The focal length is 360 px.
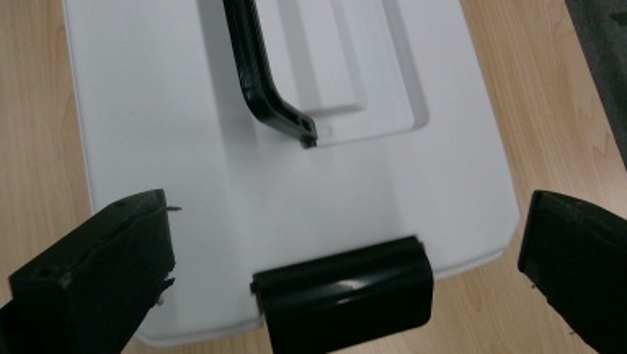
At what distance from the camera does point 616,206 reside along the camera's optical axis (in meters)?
0.330

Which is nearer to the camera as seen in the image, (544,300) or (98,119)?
(98,119)

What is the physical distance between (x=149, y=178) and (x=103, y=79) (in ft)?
0.146

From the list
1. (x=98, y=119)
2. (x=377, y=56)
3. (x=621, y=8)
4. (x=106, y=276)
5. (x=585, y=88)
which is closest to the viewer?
(x=106, y=276)

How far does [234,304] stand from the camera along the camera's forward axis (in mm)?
131

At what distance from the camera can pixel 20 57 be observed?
0.907 ft

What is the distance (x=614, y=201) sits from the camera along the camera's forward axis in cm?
33.0

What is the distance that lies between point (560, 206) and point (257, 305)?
0.103 meters

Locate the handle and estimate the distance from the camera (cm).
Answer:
(257, 59), 10.8 cm

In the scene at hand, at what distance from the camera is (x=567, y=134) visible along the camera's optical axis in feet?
1.102

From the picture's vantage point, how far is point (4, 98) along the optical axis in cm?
27.0

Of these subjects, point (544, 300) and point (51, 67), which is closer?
point (51, 67)

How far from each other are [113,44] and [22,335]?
12.2 cm

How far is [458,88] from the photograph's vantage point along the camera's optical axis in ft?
0.534

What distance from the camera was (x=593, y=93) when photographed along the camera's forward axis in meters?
0.349

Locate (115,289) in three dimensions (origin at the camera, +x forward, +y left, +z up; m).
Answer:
(0.066, 0.037, -0.021)

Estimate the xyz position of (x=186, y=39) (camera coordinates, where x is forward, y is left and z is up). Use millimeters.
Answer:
(147, 52, 57)

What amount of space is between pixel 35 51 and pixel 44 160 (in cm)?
8.9
